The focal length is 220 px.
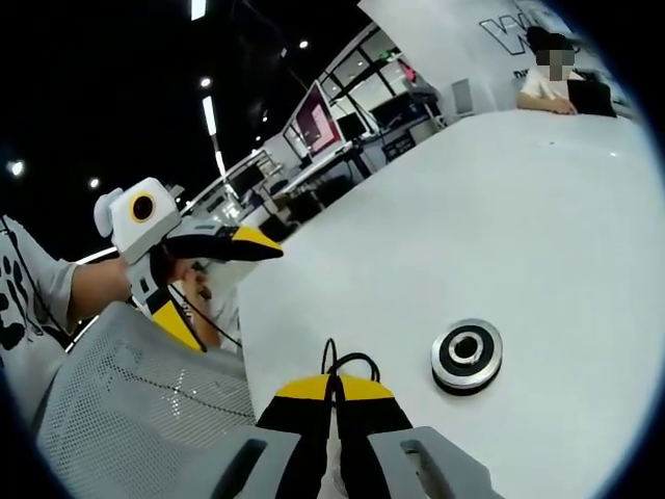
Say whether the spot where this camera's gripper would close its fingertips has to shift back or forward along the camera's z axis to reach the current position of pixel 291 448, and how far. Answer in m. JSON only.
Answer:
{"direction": "back", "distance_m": 0.081}

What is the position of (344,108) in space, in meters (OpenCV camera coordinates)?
(0.183, -2.837, 3.246)

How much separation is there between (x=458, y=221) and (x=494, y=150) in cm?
27.3

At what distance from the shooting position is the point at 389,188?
0.43 metres

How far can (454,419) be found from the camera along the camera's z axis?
84 mm

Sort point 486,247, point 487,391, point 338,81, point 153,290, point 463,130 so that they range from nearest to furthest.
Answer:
point 487,391 < point 153,290 < point 486,247 < point 463,130 < point 338,81

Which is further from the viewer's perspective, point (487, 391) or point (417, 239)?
point (417, 239)

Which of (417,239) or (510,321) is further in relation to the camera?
(417,239)

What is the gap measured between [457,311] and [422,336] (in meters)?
0.03

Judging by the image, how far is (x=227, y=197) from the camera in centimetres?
397.6

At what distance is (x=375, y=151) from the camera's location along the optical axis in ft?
5.71

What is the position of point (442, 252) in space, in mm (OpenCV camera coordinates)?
(105, -13, 196)

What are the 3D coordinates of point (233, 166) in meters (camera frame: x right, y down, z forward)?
(-2.177, -2.126, 4.046)

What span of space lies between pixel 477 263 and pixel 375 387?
0.14 metres

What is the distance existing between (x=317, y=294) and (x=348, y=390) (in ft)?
0.60

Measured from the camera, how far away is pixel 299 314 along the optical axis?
25.0cm

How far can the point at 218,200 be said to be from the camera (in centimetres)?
394.6

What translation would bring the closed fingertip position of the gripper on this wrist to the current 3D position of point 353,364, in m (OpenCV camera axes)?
(0.011, 0.013, 0.030)

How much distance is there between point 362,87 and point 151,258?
13.043 feet

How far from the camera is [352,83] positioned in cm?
279.0

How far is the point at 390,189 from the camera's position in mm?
426

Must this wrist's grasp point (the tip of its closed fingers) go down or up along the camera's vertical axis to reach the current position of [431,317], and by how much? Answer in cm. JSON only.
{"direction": "up", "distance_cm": 2.3}

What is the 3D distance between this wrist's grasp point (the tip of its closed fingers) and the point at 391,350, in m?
0.04

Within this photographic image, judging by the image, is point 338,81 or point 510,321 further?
point 338,81

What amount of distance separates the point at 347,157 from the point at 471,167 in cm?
45.4

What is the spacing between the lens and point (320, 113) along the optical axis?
0.58 metres

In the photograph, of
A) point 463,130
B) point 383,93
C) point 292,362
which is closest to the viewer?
point 292,362
